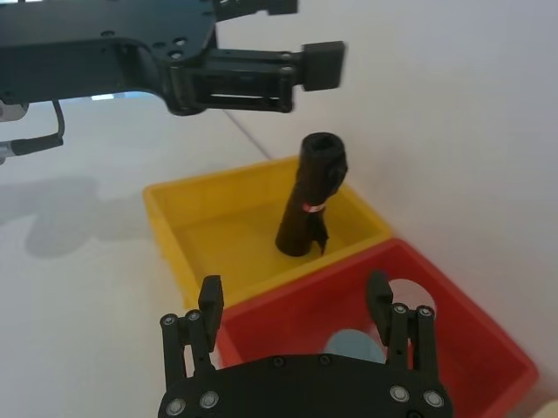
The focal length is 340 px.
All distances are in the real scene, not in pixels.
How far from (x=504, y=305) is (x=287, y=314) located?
209 millimetres

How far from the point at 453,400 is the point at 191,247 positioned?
1.048 ft

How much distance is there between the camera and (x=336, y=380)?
0.107 metres

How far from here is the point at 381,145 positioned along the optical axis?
40.1 centimetres

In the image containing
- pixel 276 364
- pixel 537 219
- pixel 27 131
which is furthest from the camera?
pixel 27 131

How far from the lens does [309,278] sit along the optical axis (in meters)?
0.329

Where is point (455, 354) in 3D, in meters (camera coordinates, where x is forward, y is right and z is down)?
(0.353, 0.182, 0.152)

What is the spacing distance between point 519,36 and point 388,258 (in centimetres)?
23.7

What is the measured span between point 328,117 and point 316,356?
390mm

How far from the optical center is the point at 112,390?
0.976 ft

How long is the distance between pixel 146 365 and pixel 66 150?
0.378 m

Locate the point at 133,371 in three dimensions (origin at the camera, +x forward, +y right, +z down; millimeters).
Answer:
(310, -134, 148)

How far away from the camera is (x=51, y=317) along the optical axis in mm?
336

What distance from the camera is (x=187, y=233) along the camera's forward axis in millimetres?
433

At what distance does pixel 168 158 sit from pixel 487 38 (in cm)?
44.6

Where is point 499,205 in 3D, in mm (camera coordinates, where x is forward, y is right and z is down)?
(309, 199, -3)

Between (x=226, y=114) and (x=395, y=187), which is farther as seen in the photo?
(x=226, y=114)

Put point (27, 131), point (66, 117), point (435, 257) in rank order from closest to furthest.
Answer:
point (435, 257)
point (27, 131)
point (66, 117)

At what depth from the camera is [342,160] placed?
0.337 metres

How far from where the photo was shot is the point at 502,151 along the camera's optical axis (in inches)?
11.59

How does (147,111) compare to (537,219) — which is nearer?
(537,219)

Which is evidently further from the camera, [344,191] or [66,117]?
[66,117]

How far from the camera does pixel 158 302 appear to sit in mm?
360
